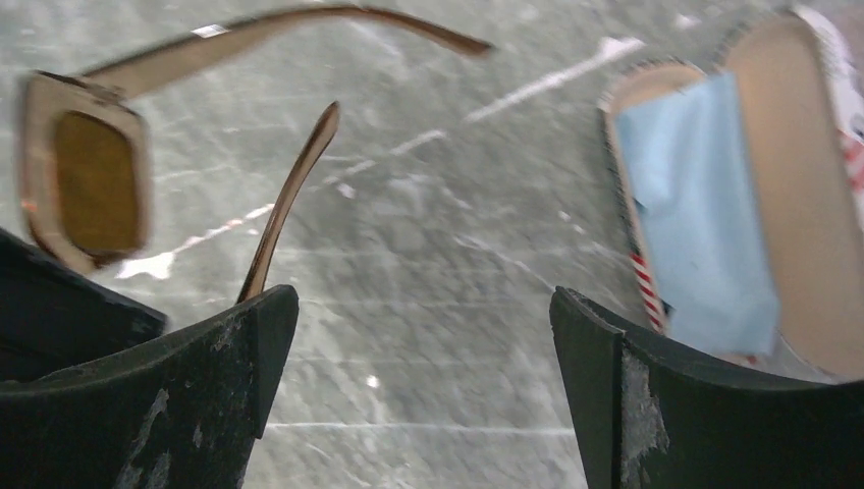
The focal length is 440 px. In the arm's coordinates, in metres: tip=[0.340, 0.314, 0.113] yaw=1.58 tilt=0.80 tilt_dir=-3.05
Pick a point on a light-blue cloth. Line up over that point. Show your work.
Light-blue cloth: at (682, 142)
Going straight down, the gripper lands at: (446, 263)
Offset right in the image ≈ 0.120 m
Offset up in the image ≈ 0.064 m
Image right, in the arm's axes = (cos(yaw), sin(yaw)) = (cos(1.58), sin(1.58)) = (-0.009, 1.000)
Image up, in the arm's axes = (-sin(yaw), cos(yaw)) = (-1.000, -0.009)
Move = offset right × image right + offset up × image up = 0.120 × (-0.009, 1.000) + 0.064 × (-1.000, -0.009) = (-0.065, 0.119) m
Target = tip + move = (0.340, 0.314) + (-0.065, 0.119) = (0.275, 0.433) m
Length of the move = √((-0.065)² + 0.119²) = 0.136 m
Lined up to begin with (within 0.02 m)? 0.136 ≥ 0.02, so no
